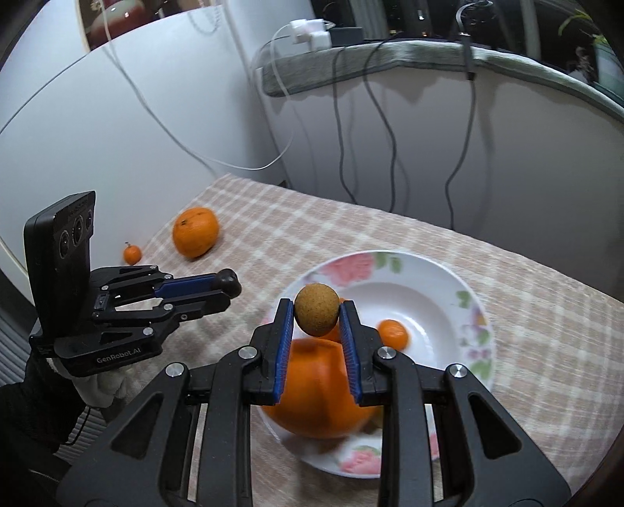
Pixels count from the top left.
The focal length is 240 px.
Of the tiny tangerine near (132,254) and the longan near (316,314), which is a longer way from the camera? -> The tiny tangerine
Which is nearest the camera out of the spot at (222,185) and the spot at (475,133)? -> The spot at (475,133)
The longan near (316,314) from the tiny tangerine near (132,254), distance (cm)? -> Approximately 39.7 cm
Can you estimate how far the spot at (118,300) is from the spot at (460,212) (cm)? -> Approximately 51.6 cm
